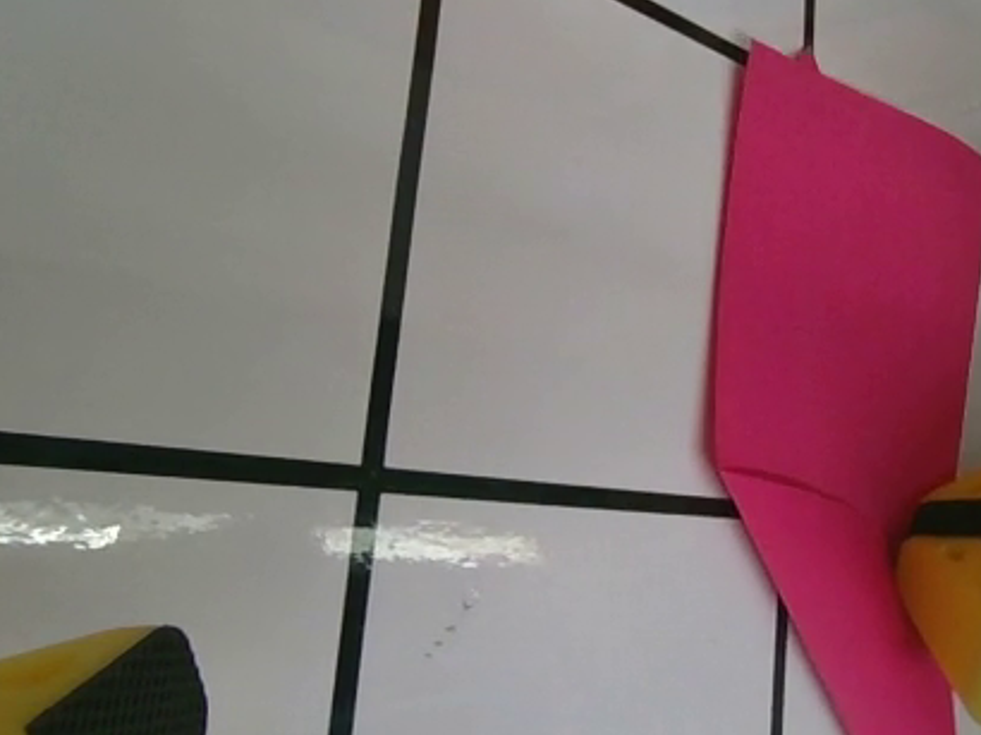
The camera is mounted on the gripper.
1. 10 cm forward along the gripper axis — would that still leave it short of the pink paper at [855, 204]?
Yes
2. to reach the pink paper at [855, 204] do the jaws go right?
Yes
